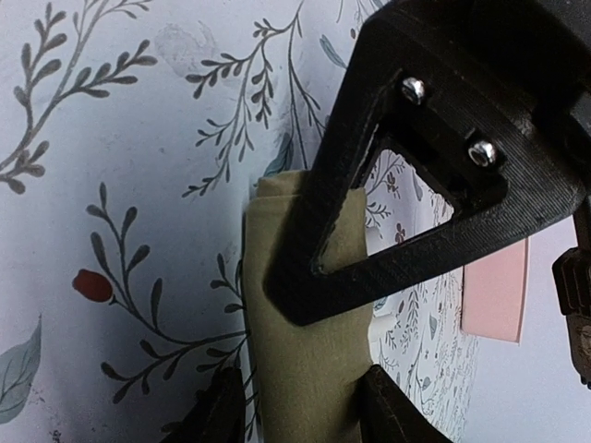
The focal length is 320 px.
dist pixel [138, 403] to pixel [467, 389]?
1) 62 centimetres
2) 37 centimetres
1
What depth would a depth sensor at the camera report for pixel [209, 154]?
1) 17 centimetres
2) 9 centimetres
3) 5 centimetres
4) 33 centimetres
2
Let me know how far beyond pixel [442, 253] pixel [467, 389] sits along the viewing direction.
1) 42 centimetres
2) 20 centimetres
1
